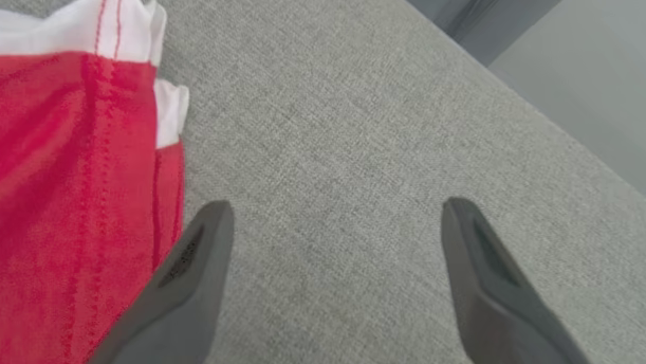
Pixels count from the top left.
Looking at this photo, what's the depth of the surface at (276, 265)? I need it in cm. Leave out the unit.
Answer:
14.7
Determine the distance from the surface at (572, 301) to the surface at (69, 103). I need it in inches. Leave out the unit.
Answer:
6.6
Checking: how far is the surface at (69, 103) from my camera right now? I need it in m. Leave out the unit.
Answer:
0.141
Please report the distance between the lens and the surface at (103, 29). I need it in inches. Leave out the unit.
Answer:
5.9
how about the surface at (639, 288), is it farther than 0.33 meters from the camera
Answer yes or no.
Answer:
No
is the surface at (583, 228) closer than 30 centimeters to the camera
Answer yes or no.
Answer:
Yes
